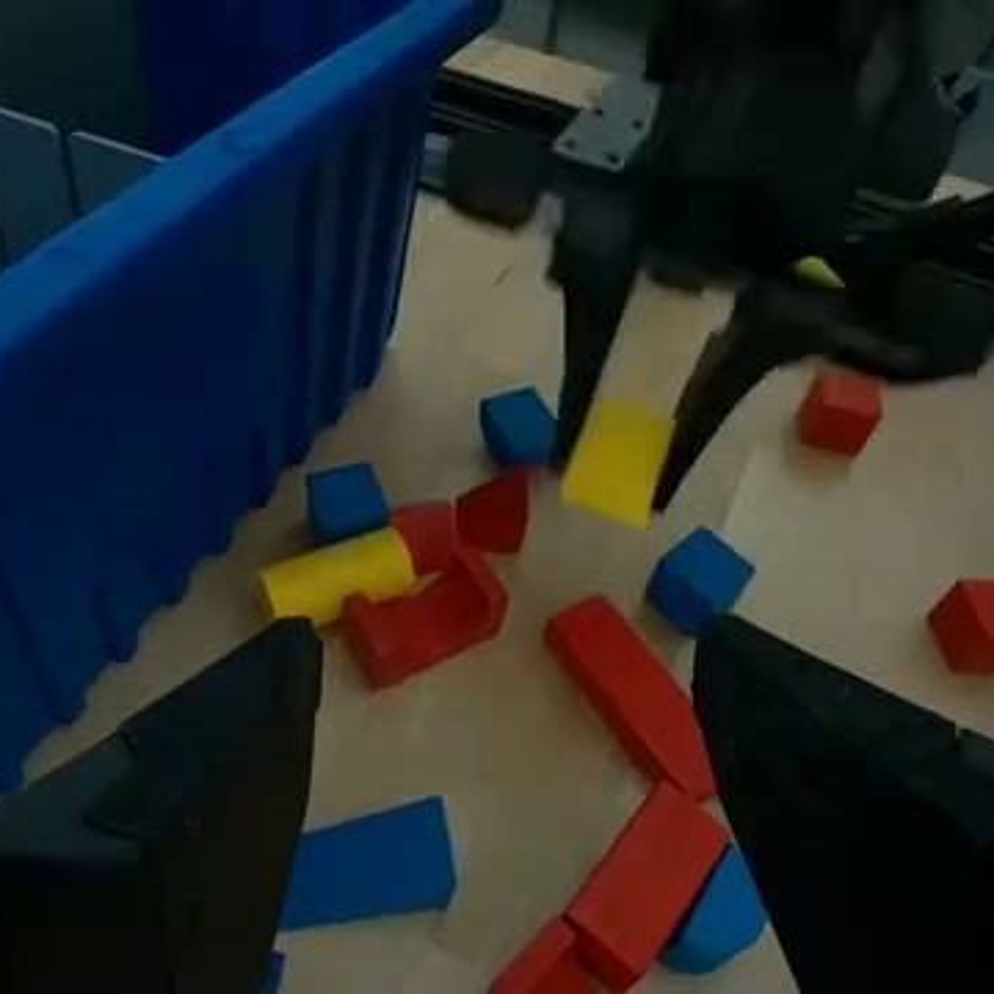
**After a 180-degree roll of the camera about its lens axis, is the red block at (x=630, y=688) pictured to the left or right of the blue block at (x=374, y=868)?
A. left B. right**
A.

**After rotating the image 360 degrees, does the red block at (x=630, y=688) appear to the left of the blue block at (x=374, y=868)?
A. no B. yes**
A.

